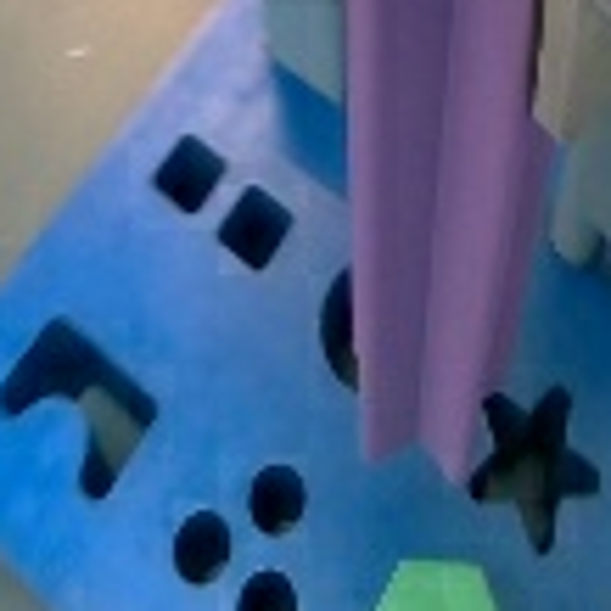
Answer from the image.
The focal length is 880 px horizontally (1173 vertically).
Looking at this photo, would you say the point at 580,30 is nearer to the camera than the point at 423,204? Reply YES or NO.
YES
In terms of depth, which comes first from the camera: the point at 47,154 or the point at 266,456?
point at 266,456
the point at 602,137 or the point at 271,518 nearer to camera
point at 602,137
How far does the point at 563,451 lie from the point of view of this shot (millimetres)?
308
